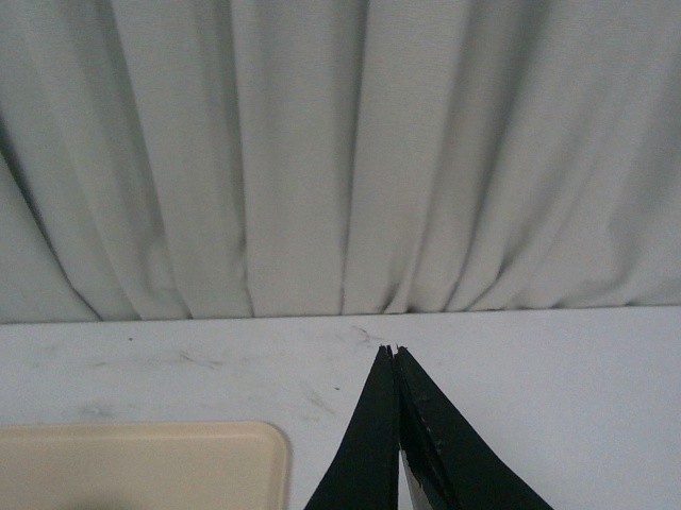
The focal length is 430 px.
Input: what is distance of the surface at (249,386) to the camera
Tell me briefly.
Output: It's 417 millimetres away.
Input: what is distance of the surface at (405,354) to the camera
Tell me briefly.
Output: It's 92 millimetres away.
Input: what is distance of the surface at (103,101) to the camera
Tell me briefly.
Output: It's 322 millimetres away.
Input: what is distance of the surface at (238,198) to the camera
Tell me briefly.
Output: It's 382 millimetres away.
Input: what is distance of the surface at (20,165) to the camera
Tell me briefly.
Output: It's 366 millimetres away.
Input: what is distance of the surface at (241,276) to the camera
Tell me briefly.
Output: It's 446 millimetres away.
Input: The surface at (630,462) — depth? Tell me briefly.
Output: It's roughly 350 millimetres from the lens.
